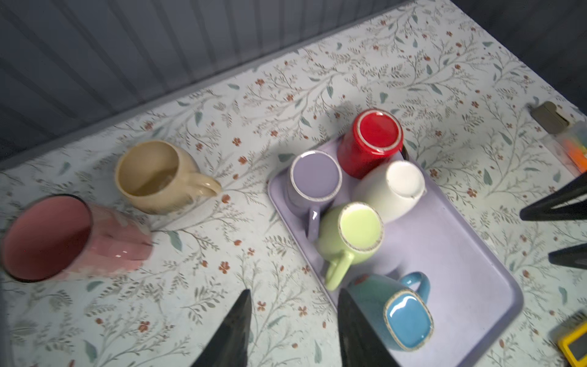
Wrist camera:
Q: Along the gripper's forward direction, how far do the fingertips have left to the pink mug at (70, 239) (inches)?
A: 6.1 in.
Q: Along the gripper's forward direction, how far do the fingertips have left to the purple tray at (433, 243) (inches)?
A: 8.1 in.
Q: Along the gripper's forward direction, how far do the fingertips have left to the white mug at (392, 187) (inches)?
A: 6.9 in.
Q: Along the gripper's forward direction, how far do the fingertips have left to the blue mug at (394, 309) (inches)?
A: 3.1 in.
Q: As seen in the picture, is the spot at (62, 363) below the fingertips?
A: Yes.
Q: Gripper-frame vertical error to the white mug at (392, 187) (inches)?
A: Down 1.5 in.
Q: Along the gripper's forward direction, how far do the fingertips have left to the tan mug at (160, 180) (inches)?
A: 10.2 in.
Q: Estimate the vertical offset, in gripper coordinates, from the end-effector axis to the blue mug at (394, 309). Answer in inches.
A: Down 4.9 in.
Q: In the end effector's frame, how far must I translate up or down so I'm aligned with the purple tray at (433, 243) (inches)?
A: Down 6.1 in.
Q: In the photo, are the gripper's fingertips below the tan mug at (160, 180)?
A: Yes.
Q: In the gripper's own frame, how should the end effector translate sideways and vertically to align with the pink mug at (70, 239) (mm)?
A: Left 293 mm and down 95 mm.
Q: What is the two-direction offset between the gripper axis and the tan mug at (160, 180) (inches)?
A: Left 8.9 in and down 2.6 in.
